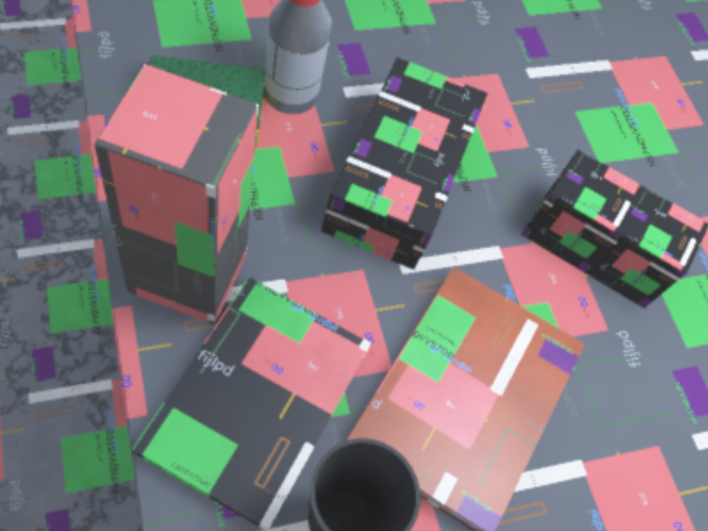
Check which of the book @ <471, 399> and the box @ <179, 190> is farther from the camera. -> book
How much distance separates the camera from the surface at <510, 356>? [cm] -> 64.1
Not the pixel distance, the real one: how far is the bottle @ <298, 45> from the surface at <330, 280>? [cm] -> 21.0
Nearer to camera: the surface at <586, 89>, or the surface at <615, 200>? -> surface at <615, 200>
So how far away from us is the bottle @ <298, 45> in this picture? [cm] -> 66.9
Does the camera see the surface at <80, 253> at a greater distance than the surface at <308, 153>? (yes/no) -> yes
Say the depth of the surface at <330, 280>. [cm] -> 66.7
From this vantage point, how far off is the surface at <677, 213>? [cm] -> 67.6
